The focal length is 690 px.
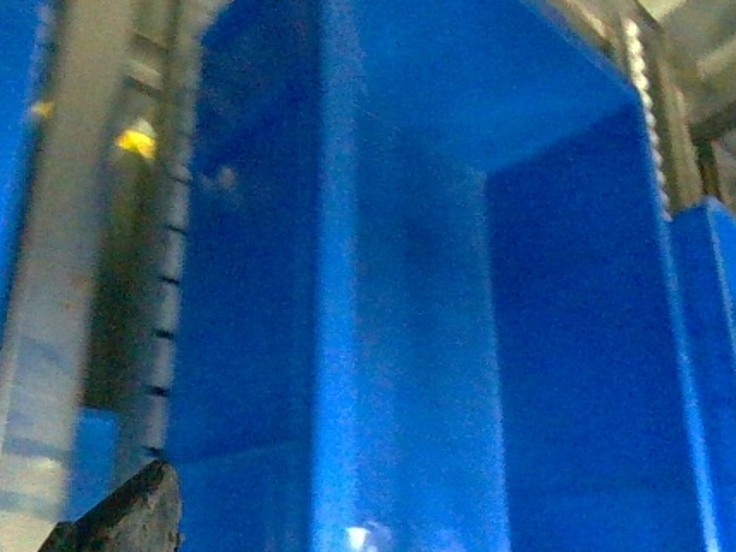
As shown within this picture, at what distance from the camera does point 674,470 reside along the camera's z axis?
470mm

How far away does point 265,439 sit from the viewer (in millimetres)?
278

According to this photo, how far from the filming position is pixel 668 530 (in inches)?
18.06

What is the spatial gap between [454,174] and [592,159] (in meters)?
0.12

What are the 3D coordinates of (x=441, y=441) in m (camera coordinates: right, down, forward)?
(0.057, 0.129, 0.528)

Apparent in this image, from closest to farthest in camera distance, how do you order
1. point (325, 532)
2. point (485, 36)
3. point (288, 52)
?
point (325, 532) < point (288, 52) < point (485, 36)

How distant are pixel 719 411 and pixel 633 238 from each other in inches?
6.90

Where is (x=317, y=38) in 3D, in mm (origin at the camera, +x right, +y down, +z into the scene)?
(-23, -109, 328)

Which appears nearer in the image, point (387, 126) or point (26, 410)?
point (26, 410)

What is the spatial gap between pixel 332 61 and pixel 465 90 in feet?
0.85

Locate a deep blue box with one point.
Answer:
(406, 336)

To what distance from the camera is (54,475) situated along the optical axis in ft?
1.05

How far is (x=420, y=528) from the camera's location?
19.07 inches

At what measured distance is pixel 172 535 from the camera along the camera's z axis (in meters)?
0.09

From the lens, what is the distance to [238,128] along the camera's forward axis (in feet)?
1.25

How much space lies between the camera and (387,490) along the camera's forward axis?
0.48 m

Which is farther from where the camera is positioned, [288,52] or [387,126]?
[387,126]

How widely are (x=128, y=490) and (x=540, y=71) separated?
1.699ft
